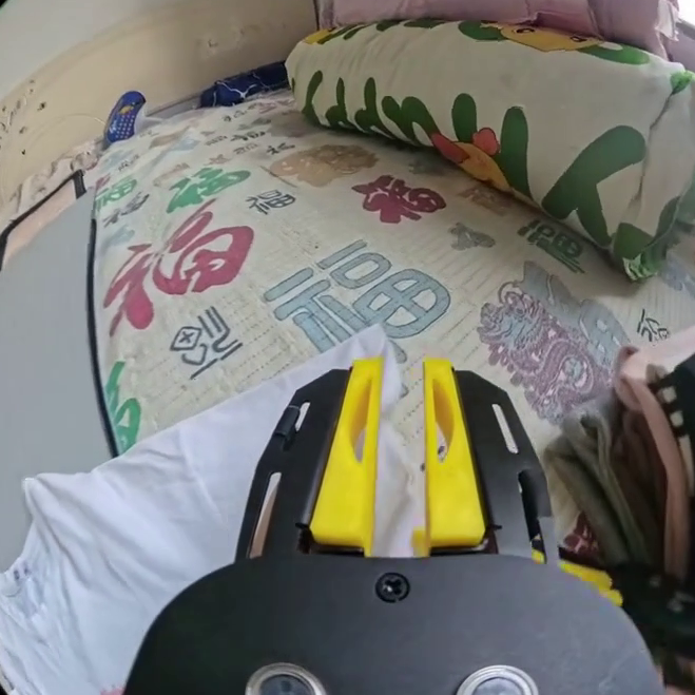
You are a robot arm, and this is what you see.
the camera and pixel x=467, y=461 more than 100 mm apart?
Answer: no
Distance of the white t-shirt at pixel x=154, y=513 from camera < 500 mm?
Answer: yes
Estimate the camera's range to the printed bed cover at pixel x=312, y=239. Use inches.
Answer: 14.1 in
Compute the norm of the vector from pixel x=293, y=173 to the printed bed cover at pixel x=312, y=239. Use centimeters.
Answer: 22.6 cm
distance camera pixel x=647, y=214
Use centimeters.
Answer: 20.6 cm
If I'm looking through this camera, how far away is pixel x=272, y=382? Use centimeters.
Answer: 25.0 cm
